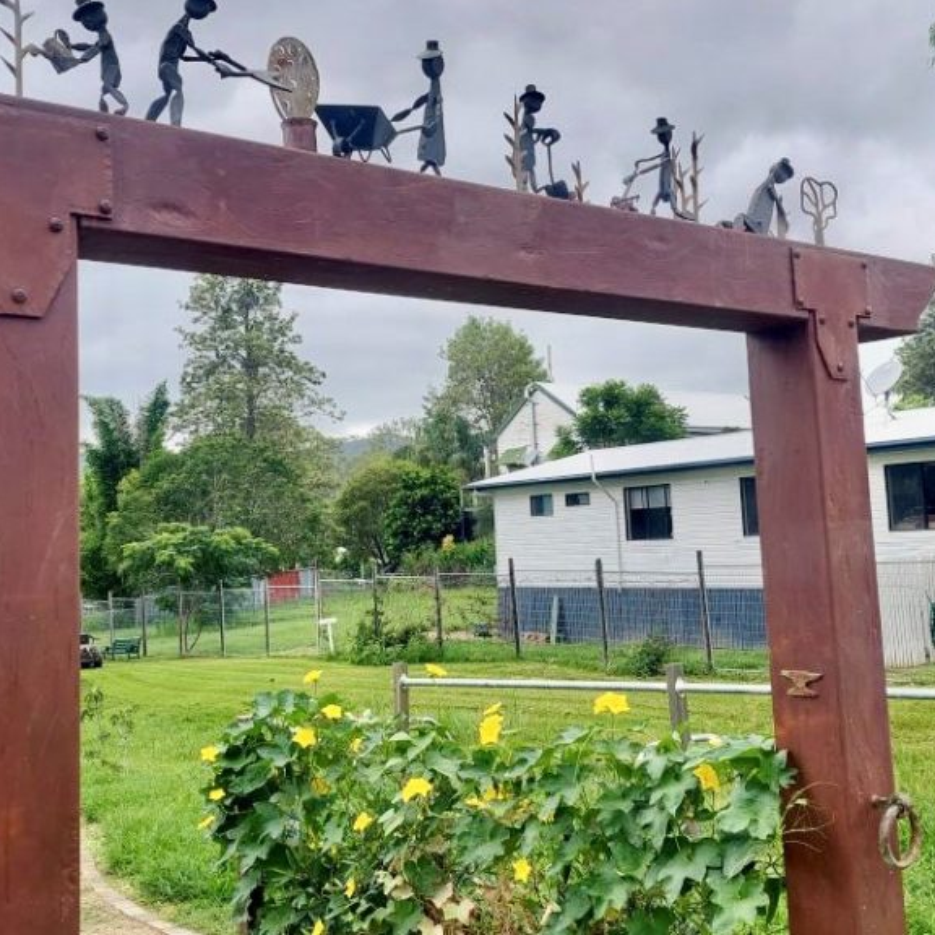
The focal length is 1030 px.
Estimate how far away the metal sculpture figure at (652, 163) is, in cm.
244.9
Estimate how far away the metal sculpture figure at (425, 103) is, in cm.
214.3
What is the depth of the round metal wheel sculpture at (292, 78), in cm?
198.2
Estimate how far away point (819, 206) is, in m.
2.670
